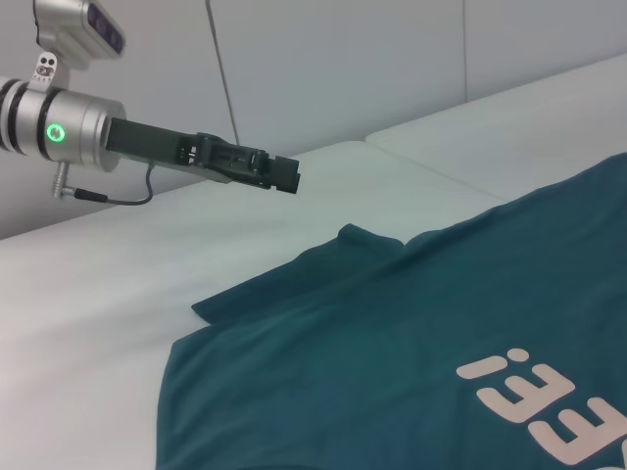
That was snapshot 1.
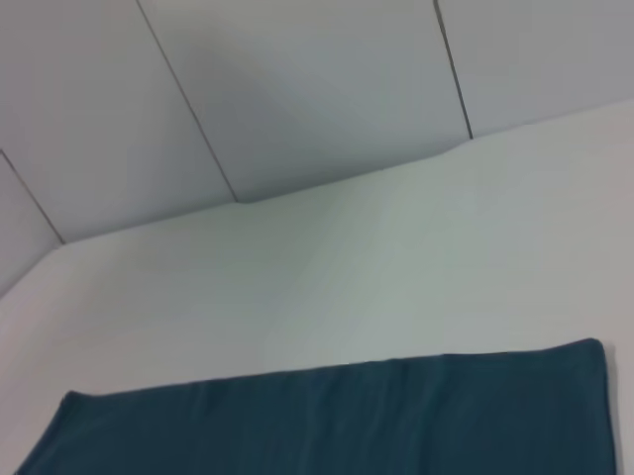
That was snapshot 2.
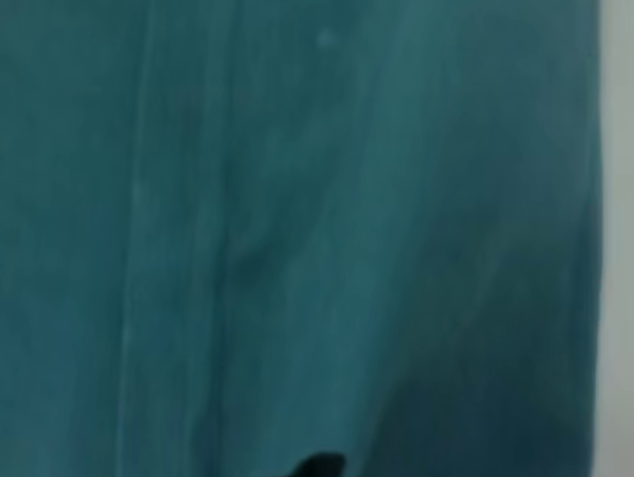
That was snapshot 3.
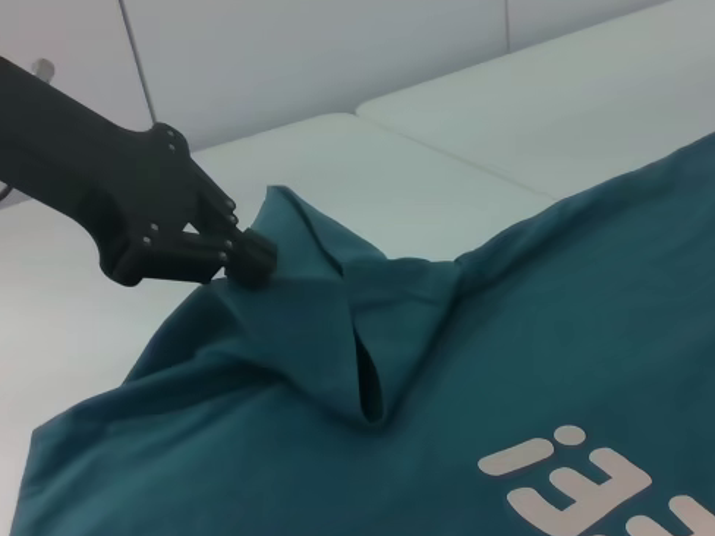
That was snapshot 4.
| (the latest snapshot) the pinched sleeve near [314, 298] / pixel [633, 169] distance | 300 mm |
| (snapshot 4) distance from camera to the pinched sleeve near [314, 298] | 452 mm |
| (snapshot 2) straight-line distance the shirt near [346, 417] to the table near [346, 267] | 224 mm |
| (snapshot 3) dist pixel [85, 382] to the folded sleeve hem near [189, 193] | 45 mm |
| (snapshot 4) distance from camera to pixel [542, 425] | 397 mm |
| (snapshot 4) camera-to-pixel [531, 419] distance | 402 mm |
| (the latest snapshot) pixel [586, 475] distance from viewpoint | 365 mm |
